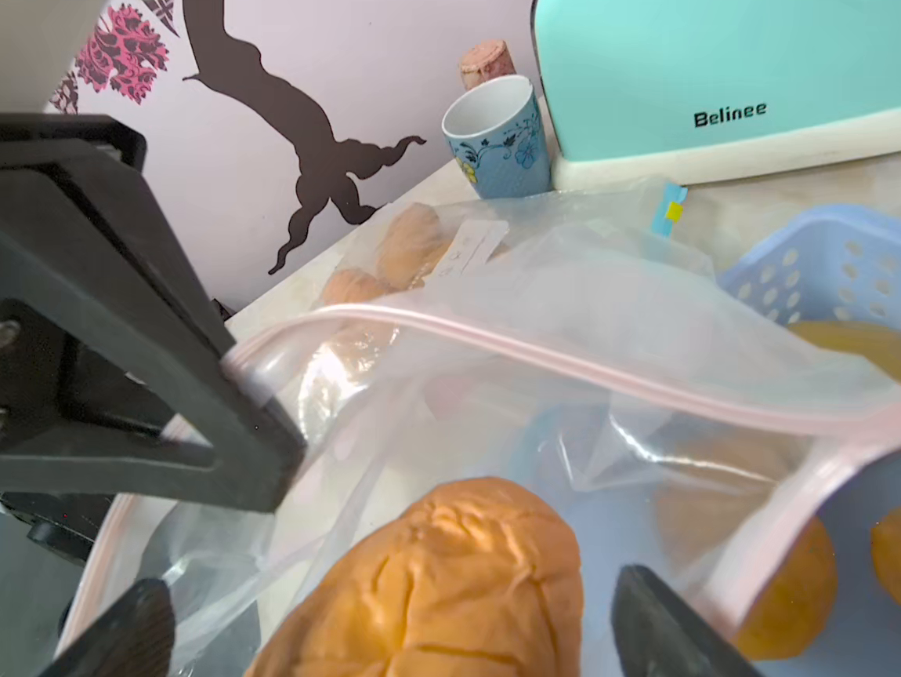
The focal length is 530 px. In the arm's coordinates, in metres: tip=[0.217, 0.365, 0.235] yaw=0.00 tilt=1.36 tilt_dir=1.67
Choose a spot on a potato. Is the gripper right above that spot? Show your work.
Potato: at (409, 656)
Where the gripper would land: (397, 603)
Gap right in the image ≈ 0.003 m
Gap up in the image ≈ -0.009 m
Image right, in the arm's axes = (cos(yaw), sin(yaw)) = (cos(0.00), sin(0.00)) = (1.000, 0.000)
Image up, in the arm's axes = (-sin(yaw), cos(yaw)) = (0.000, 1.000)
Move = gap right × image right + gap up × image up = 0.003 × (1.000, 0.000) + (-0.009) × (0.000, 1.000) = (0.003, -0.009) m
Target = tip + move = (0.217, 0.365) + (0.003, -0.009) = (0.220, 0.356) m
Distance to move = √(0.003² + (-0.009)²) = 0.009 m
Lined up (within 0.02 m)? 0.009 < 0.02, so yes
